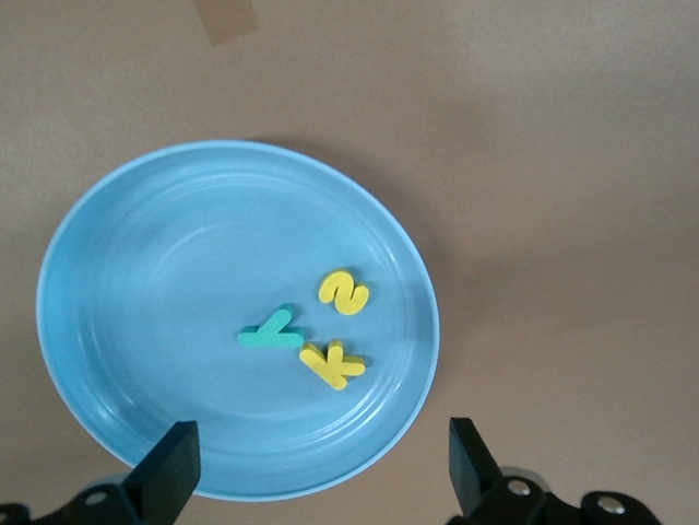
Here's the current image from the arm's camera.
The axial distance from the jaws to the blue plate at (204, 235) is 0.06 m.
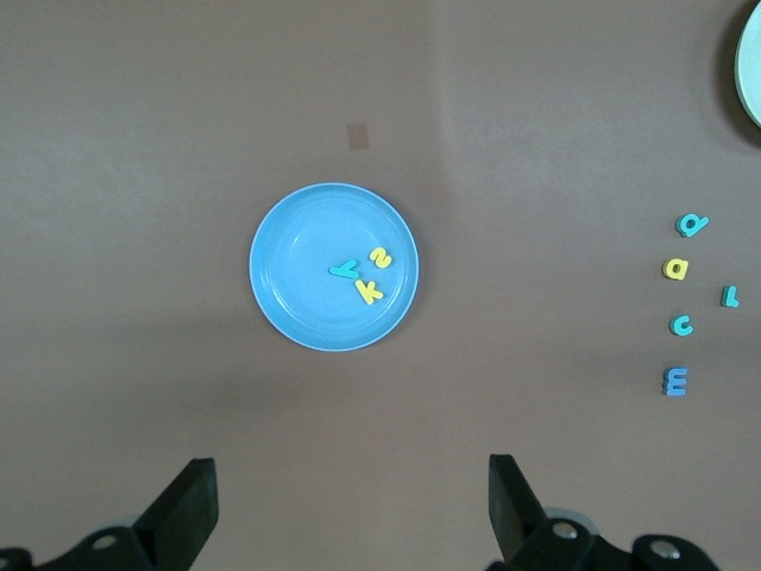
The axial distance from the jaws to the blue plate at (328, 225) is 0.40 m.
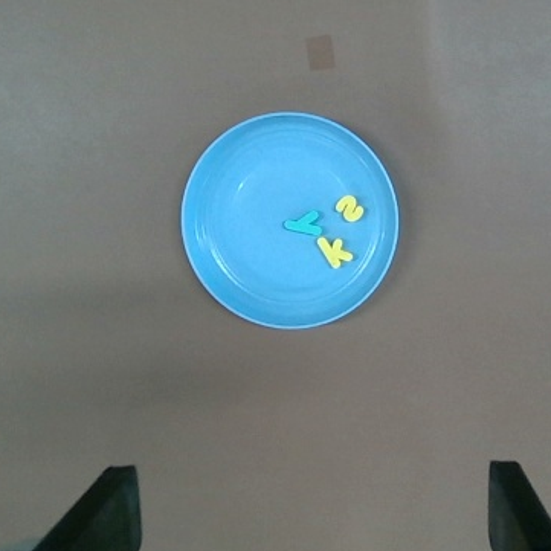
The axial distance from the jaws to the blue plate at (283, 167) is 0.40 m.
